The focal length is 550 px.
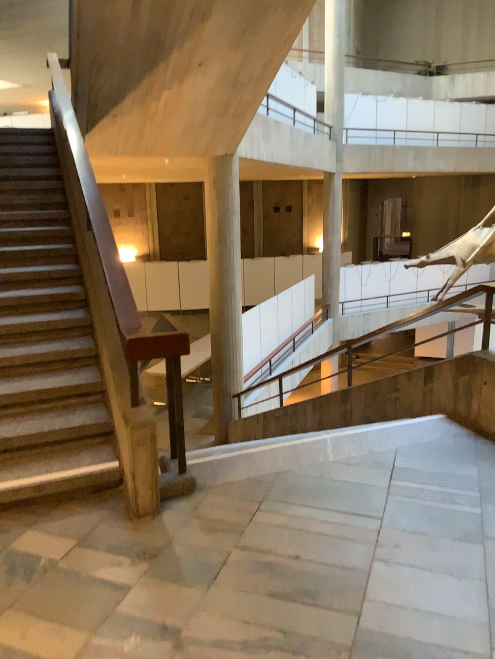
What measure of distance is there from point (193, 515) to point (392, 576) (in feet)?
3.30

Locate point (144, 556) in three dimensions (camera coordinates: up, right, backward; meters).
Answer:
(-1.05, -0.46, -2.45)

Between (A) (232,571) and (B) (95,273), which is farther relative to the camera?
(B) (95,273)

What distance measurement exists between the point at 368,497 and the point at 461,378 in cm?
133

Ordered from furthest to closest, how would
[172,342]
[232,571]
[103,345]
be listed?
[103,345] > [172,342] > [232,571]

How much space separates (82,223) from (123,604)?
2388mm

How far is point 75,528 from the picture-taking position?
8.82 feet

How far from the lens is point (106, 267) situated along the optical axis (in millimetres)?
3414

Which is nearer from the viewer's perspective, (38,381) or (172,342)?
(172,342)

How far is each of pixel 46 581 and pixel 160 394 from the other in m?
1.47

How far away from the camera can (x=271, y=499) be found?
114 inches

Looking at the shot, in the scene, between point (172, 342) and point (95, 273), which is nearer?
point (172, 342)

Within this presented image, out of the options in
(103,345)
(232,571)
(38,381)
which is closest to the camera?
(232,571)

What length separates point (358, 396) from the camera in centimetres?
489

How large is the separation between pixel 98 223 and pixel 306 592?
257 cm

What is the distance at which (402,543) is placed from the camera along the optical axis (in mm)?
2467

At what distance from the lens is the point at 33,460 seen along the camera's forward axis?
3113 mm

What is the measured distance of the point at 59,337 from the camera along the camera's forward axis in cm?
385

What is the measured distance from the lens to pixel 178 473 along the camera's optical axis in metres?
2.96

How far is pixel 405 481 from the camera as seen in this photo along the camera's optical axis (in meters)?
3.01

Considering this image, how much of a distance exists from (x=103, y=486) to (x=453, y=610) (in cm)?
186

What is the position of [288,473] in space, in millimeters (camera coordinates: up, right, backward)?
(-872, 243, -3152)

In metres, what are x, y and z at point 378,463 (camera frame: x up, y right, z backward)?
(-0.83, 0.78, -3.24)
